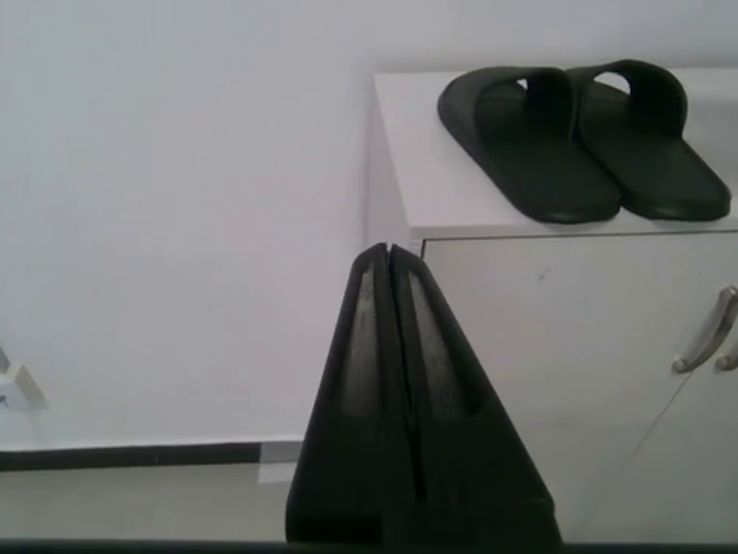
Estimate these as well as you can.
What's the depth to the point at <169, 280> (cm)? Roughly 71.2 centimeters from the viewpoint.
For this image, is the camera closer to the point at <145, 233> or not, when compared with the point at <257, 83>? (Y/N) N
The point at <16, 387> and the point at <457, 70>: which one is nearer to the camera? The point at <457, 70> is in front.
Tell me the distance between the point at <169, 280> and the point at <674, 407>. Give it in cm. Around 64.0 centimeters, point to point.
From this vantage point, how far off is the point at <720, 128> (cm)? About 47.2 centimeters from the camera.
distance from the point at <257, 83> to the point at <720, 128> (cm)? I'd say 46.3 centimeters.
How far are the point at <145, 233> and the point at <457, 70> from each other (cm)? Looks like 44.5 centimeters.
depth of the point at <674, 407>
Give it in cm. That's 50.8 centimeters.
